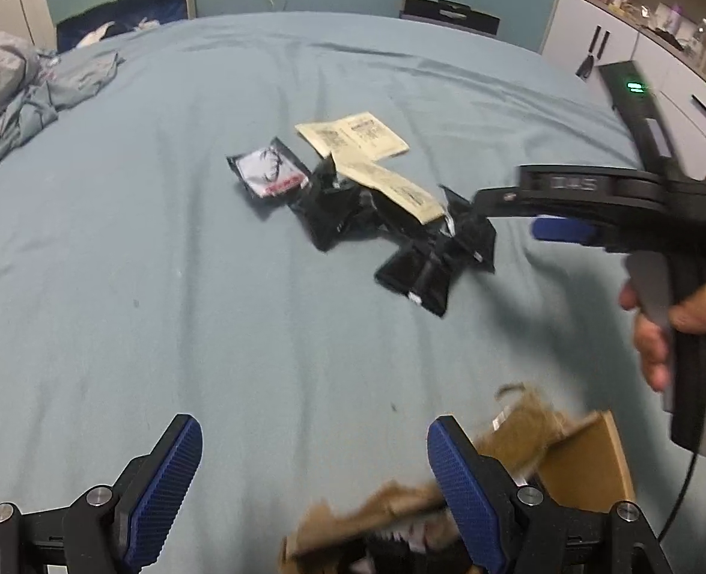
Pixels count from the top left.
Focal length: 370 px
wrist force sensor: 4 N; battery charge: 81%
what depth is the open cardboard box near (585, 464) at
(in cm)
Depth: 16.4cm.
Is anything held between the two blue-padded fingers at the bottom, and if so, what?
Nothing is held between them
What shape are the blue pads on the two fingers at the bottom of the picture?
They are long, slanted strips with a ridged surface.
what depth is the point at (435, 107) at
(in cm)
About 43.8cm from the camera.
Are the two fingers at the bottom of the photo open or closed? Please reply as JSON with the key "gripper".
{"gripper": "open"}
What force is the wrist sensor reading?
4 N
